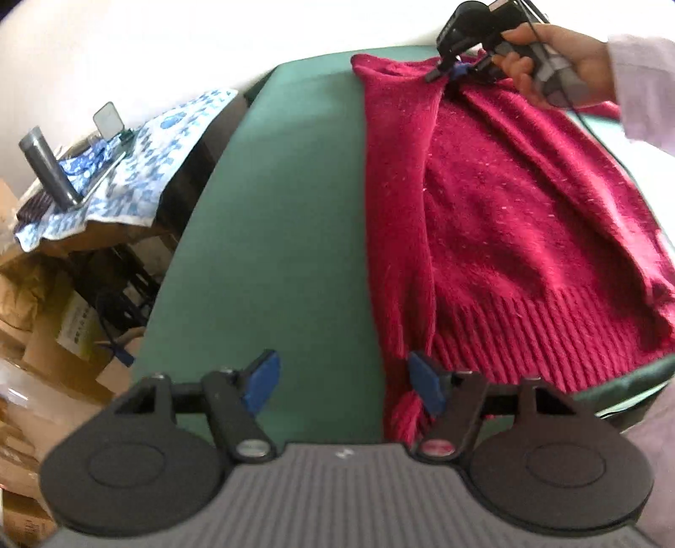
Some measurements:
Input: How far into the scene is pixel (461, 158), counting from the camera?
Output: Depth: 26.3 centimetres.
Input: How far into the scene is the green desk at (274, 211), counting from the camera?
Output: Depth: 28.1 centimetres.
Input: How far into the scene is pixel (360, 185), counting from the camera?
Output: Depth: 28.4 centimetres.
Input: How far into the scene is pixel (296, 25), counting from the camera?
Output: Depth: 54.9 centimetres.
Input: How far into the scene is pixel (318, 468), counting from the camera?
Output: Depth: 5.5 centimetres.
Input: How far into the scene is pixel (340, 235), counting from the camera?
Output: Depth: 25.1 centimetres.
